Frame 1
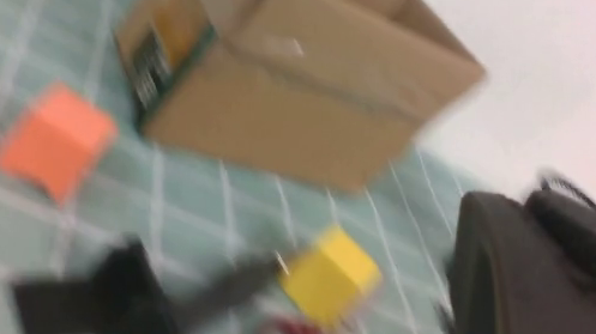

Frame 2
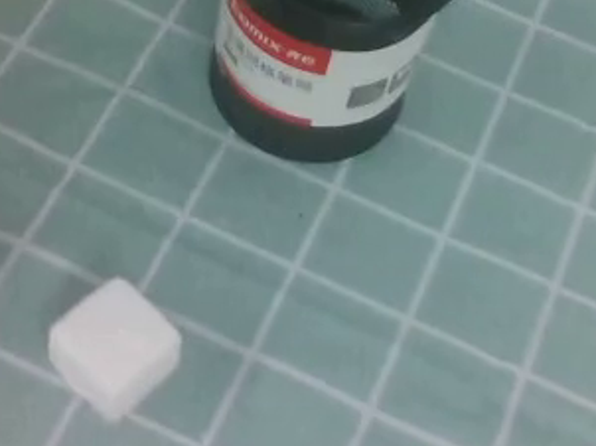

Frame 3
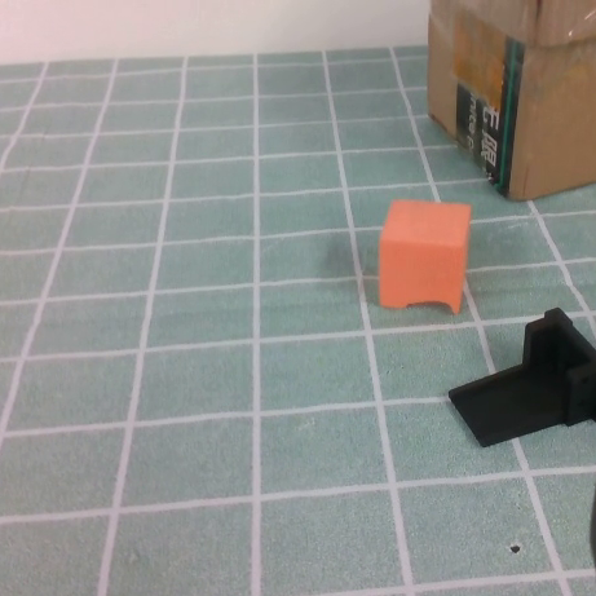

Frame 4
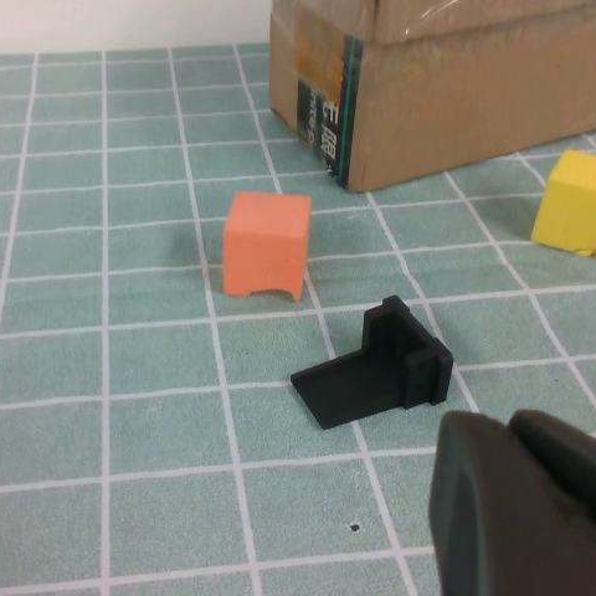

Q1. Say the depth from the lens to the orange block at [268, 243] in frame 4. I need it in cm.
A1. 32.9 cm

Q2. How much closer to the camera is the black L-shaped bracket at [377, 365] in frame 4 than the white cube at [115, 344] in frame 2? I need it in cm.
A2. 13.7 cm

